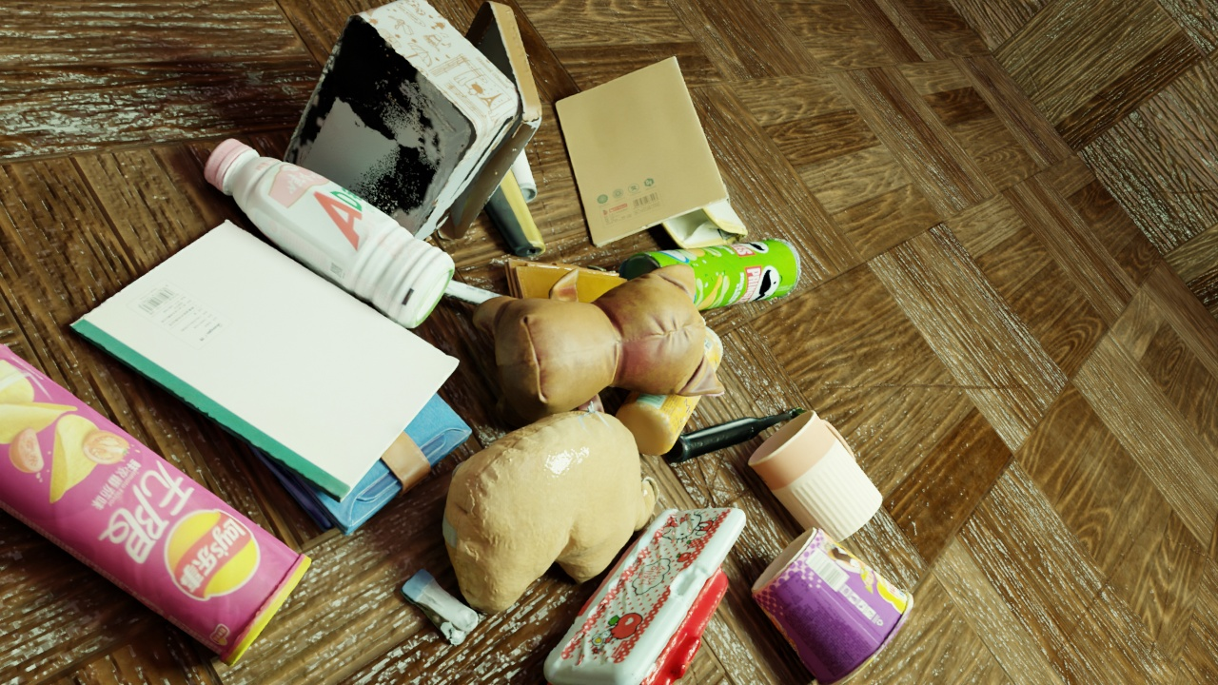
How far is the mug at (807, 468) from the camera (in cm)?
85.9
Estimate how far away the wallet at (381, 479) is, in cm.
62.2
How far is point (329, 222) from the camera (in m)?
0.64
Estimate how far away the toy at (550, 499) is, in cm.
65.6
